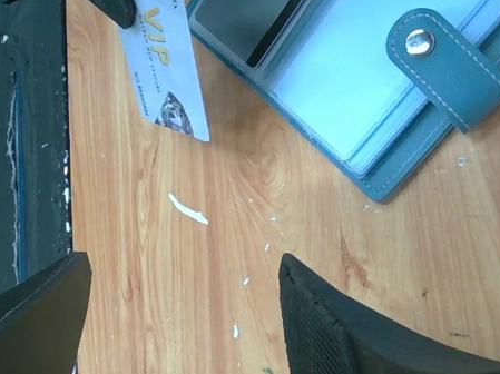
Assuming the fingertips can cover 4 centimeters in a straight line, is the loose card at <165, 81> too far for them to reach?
Yes

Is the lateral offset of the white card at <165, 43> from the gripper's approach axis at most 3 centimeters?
Yes

